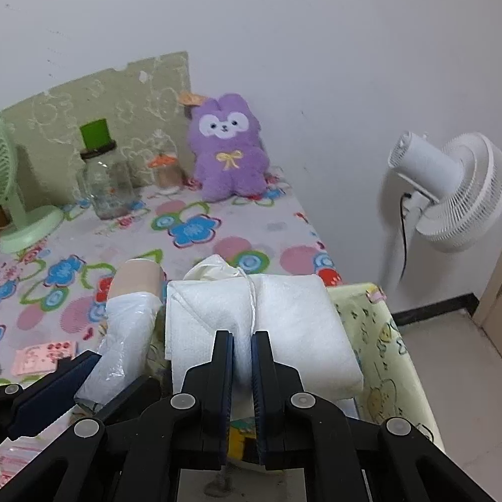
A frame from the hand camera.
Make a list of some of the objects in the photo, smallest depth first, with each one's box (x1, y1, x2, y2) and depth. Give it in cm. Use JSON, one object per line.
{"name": "glass jar", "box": [77, 141, 136, 220], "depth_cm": 50.1}
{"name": "purple plush toy", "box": [189, 93, 269, 202], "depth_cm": 51.3}
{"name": "small jar with orange lid", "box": [148, 154, 183, 194], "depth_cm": 56.3}

